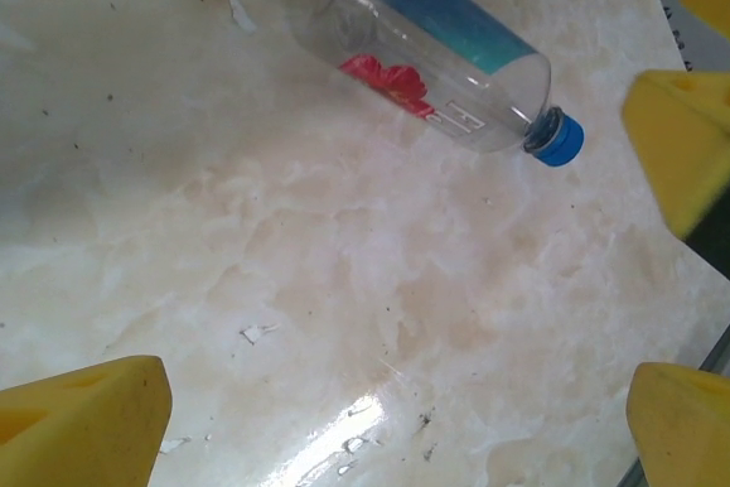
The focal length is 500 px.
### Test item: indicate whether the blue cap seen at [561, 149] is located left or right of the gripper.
right

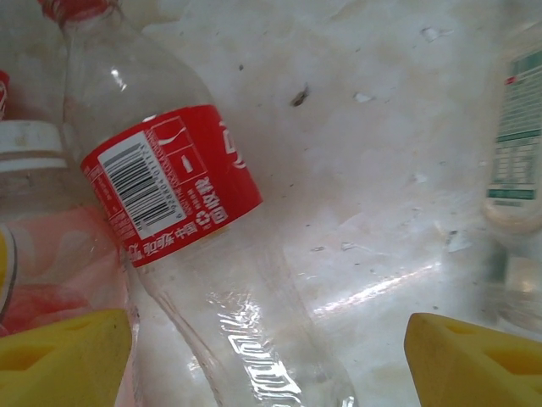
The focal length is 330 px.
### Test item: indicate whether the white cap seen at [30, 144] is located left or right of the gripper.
left

